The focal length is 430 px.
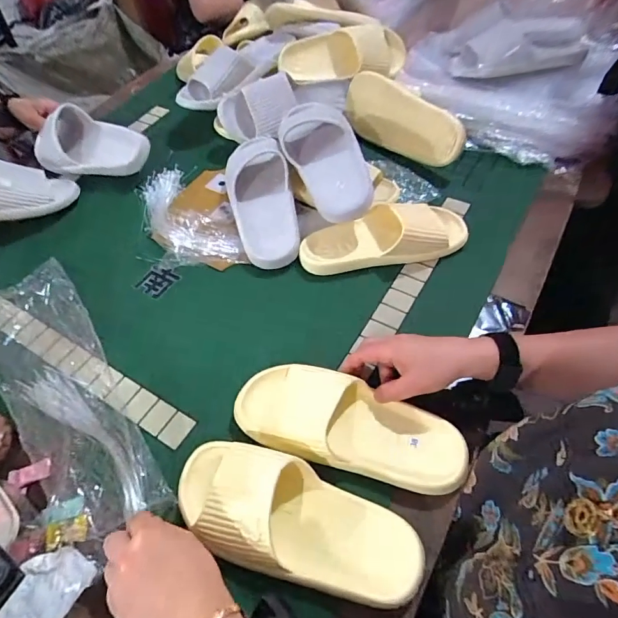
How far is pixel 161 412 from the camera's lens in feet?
1.71

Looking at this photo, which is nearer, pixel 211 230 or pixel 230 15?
pixel 211 230

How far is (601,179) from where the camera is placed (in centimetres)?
71.4

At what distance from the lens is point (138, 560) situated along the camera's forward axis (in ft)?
1.15

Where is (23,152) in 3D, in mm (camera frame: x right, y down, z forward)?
(-656, -361, 980)

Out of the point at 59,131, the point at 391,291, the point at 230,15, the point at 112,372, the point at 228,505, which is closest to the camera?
the point at 228,505

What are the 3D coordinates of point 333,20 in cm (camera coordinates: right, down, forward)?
(5.0, -59.2, 87.3)

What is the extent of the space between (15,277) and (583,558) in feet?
2.56

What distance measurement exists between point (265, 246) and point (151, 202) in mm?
253

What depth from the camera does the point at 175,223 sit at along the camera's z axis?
0.67m

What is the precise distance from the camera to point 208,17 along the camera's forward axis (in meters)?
1.28

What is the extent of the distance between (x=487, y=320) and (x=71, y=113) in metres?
0.79

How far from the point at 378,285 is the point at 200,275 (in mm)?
265

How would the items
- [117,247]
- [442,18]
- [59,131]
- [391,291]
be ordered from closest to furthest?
1. [391,291]
2. [117,247]
3. [59,131]
4. [442,18]

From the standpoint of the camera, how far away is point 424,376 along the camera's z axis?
0.46 m

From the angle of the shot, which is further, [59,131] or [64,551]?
[59,131]

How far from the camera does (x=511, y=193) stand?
2.323ft

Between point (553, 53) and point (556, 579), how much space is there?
93.6 cm

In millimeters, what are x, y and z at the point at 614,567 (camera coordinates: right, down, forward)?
(161, 136, 224)

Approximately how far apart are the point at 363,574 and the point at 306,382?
19.2cm

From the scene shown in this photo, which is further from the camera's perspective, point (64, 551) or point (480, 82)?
point (480, 82)

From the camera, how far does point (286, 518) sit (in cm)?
43.1

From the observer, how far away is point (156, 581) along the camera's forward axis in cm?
34.2
